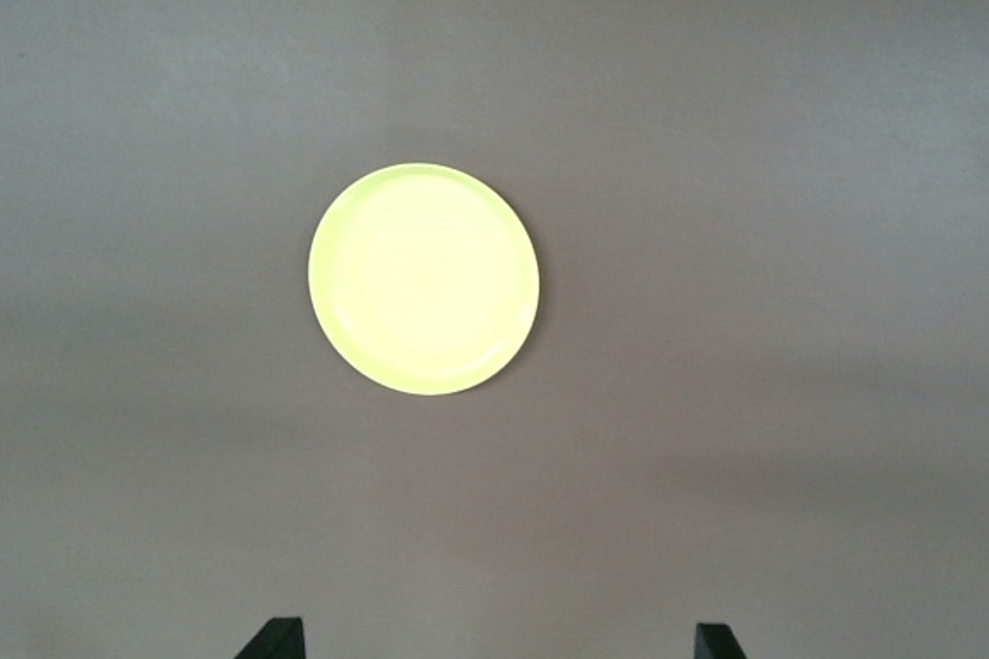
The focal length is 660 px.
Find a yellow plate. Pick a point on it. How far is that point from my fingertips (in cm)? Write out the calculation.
Where the fingertips would meet: at (506, 639), depth ≈ 16.4 cm
Yellow plate: at (421, 257), depth ≈ 54.1 cm
Forward = object depth − fingertip depth = 54.1 − 16.4 = 37.7 cm
Right of the fingertips ≈ -9.4 cm
Down from the fingertips ≈ -17.5 cm
Straight-line distance = √(forward² + right² + down²) = √(37.7² + (-9.4)² + (-17.5)²) = 42.6 cm
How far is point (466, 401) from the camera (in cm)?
57.9
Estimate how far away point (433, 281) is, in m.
0.547
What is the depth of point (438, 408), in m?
0.582
